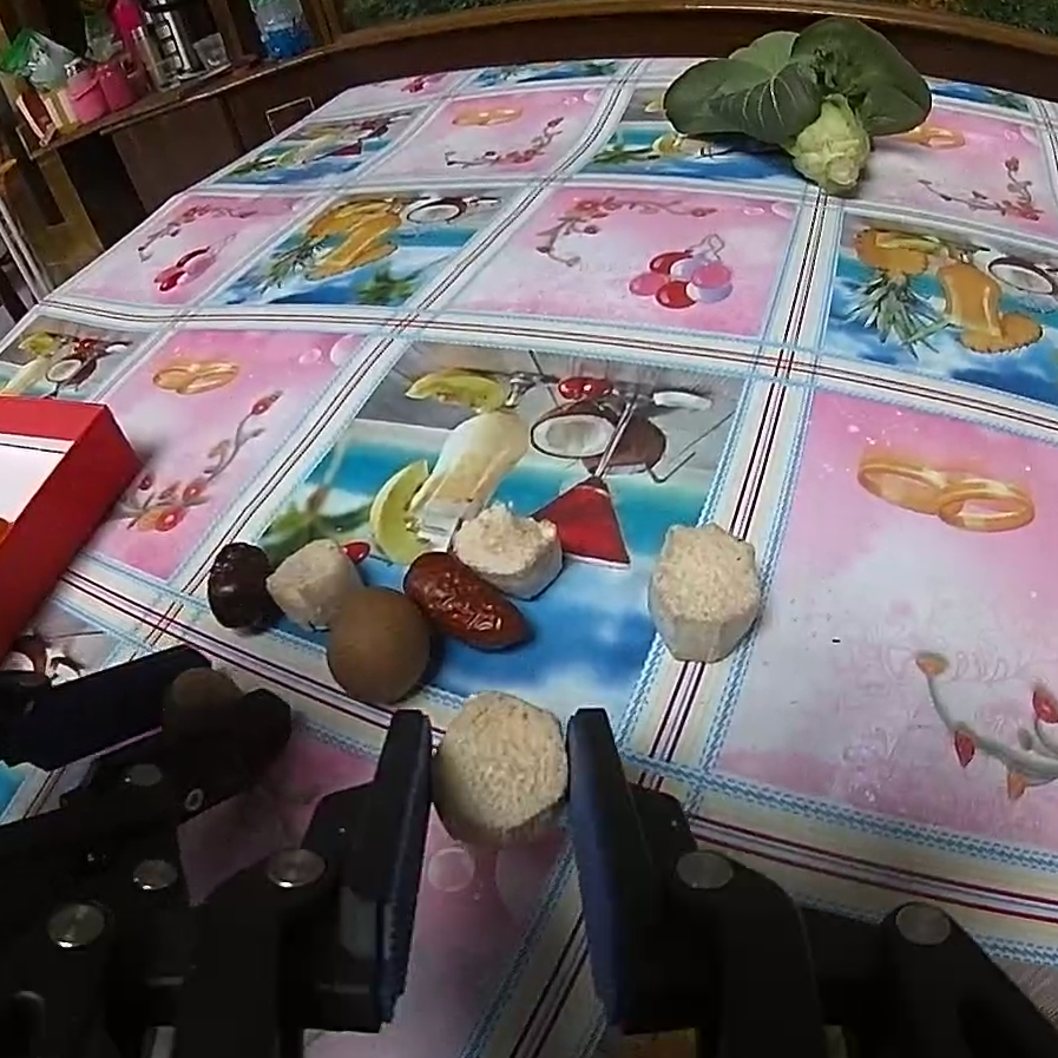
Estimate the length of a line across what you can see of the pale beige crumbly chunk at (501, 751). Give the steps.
True size ≈ 2.6 cm
Edge pixels: (501, 692), (501, 847)
Apparent size = 847 − 692 = 155 px
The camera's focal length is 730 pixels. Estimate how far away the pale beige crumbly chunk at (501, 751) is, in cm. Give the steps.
Distance = focal length × true size ÷ apparent size = 730 × 2.6 ÷ 155 = 12.2 cm
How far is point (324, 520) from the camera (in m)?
0.214
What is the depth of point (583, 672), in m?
0.163
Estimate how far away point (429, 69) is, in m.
1.141
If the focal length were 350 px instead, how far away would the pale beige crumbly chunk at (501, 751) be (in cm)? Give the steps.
Distance = focal length × true size ÷ apparent size = 350 × 2.6 ÷ 155 = 5.9 cm
